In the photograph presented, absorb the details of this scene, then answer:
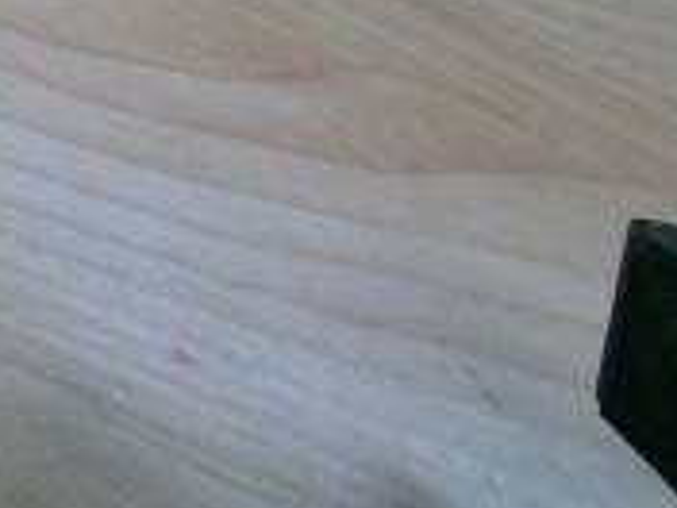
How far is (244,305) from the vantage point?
0.134 metres

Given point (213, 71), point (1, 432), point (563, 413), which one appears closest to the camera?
point (1, 432)

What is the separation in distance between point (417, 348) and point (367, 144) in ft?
0.132

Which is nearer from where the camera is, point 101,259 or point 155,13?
point 101,259

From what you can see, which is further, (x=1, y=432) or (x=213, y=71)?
(x=213, y=71)

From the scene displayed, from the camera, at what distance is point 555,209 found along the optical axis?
0.516 feet

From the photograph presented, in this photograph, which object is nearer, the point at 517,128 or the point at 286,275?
the point at 286,275

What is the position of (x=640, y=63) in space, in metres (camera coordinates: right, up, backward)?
(0.059, 0.039, -0.181)

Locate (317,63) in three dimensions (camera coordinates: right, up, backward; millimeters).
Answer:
(-5, 37, -163)

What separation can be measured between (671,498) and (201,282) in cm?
7.6

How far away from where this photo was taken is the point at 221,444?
0.122m

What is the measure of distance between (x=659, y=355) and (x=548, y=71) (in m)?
0.094

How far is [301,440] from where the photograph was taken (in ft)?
0.411

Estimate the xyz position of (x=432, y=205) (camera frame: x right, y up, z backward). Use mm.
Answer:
(16, 9, -152)

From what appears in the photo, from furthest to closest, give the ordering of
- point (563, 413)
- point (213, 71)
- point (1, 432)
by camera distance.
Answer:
point (213, 71), point (563, 413), point (1, 432)

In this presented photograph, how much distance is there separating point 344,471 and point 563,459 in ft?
0.109

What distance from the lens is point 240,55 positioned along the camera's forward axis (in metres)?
0.161

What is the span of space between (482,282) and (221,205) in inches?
1.79

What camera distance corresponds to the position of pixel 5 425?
0.116m

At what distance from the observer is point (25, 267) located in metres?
0.129

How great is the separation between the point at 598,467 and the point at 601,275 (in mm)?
34

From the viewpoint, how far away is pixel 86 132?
14.4 centimetres

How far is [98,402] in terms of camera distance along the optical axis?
0.121 m
